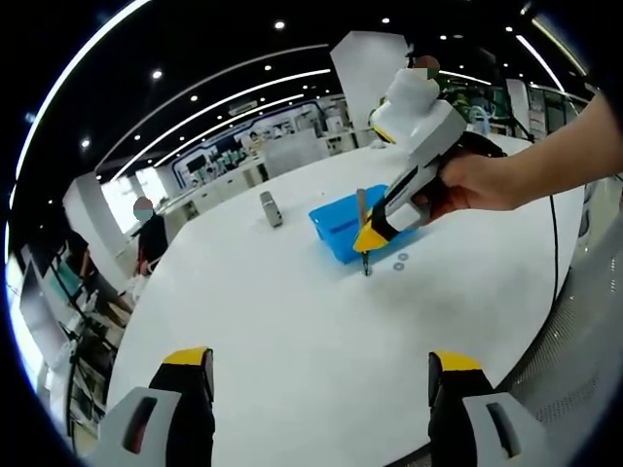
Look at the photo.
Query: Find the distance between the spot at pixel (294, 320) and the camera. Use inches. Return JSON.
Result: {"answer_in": 10.1}
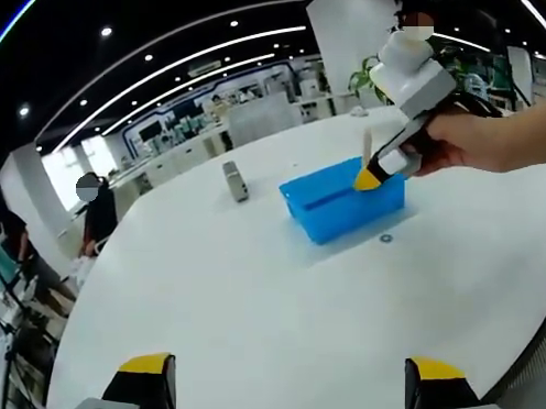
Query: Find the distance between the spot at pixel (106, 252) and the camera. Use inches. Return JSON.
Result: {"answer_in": 23.8}
